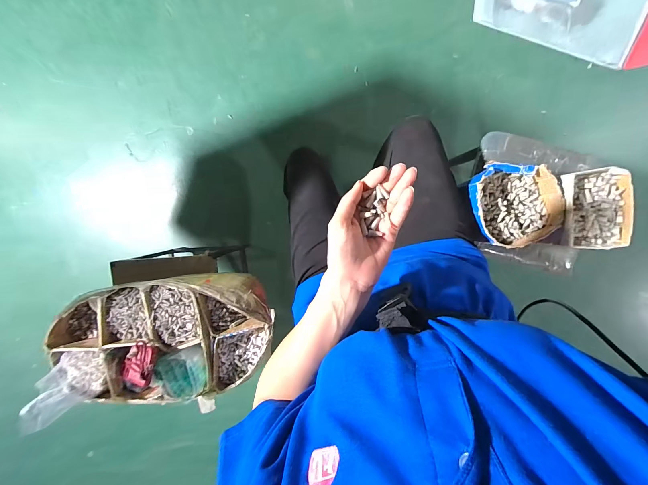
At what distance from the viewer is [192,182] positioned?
3.610ft

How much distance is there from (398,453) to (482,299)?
25.6cm

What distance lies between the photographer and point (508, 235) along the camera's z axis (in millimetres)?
561

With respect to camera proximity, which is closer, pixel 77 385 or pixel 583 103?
pixel 77 385

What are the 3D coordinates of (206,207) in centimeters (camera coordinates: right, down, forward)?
(-46.1, -13.8, 112.4)

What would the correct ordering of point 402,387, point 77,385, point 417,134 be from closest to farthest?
1. point 402,387
2. point 417,134
3. point 77,385

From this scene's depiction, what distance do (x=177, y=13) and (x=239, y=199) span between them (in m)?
0.721

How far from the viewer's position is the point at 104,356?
691mm

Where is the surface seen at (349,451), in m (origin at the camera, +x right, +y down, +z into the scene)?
(0.019, 0.153, 0.208)

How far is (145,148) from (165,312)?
85.3cm

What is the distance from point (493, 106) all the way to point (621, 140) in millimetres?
483

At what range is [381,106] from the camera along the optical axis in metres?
1.059

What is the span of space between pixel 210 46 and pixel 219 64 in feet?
0.241

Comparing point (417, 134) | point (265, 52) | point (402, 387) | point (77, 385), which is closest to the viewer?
point (402, 387)

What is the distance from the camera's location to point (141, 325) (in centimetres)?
68.6

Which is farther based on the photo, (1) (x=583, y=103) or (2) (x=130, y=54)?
(2) (x=130, y=54)

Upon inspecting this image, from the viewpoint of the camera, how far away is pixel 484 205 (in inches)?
22.17

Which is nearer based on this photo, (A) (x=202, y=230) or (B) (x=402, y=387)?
(B) (x=402, y=387)

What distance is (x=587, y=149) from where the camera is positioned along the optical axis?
107.8 cm

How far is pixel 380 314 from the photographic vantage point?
1.046 feet

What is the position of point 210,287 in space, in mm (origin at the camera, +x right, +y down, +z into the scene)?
(-273, 109, 684)

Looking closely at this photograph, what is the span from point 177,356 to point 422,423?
621 millimetres

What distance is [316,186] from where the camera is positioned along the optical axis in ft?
1.942
